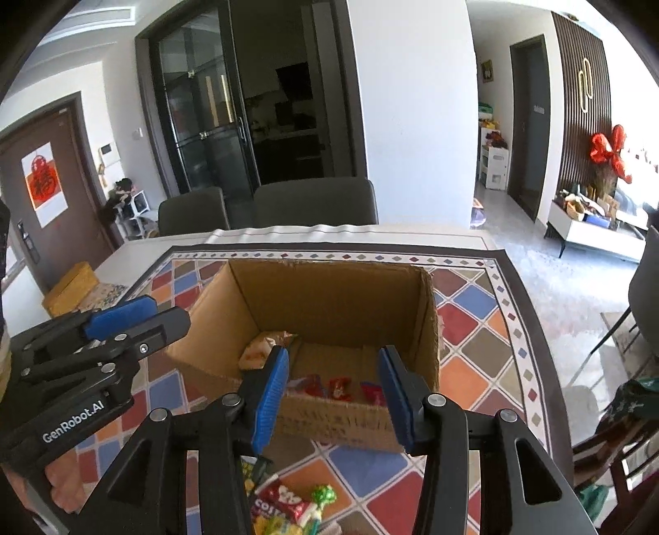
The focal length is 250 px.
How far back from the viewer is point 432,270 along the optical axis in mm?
472

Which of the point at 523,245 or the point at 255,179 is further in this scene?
the point at 523,245

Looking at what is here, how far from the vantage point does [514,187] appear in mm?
2529

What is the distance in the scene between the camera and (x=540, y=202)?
183.7cm

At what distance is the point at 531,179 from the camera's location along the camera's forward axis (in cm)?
212.9

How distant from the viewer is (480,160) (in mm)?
2914

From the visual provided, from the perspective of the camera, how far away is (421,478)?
0.661ft

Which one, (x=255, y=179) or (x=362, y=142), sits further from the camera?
(x=255, y=179)

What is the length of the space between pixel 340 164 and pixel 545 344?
146.3cm

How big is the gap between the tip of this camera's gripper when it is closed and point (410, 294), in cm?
15.5

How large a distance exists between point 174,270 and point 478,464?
76.3 centimetres

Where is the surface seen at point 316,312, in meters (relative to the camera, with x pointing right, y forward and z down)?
(-0.020, 0.312, 0.035)

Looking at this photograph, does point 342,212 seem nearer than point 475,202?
Yes

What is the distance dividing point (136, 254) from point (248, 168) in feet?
3.21

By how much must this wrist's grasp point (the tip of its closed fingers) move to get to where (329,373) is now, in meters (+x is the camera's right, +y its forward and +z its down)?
(-0.005, 0.190, 0.082)

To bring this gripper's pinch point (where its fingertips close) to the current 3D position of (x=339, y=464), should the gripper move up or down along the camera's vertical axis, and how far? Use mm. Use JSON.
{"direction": "down", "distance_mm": 164}

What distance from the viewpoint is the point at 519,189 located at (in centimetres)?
248.0

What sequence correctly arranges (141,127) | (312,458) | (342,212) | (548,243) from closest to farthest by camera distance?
1. (312,458)
2. (342,212)
3. (141,127)
4. (548,243)

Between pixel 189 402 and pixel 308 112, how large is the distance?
11.738 feet

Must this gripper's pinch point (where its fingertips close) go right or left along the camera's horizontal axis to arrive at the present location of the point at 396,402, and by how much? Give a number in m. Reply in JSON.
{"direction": "right", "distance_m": 0.022}

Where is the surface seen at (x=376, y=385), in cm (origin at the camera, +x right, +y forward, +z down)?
(5.3, 29.2, 12.5)

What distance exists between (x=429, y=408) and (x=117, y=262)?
1.13 m

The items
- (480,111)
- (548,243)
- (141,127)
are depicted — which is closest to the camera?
(141,127)

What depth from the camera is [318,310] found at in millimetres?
310

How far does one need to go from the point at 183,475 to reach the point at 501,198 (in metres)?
3.47

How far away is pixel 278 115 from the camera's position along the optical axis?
2.94 m

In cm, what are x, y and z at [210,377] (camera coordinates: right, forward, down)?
(-9.8, 17.8, 7.6)
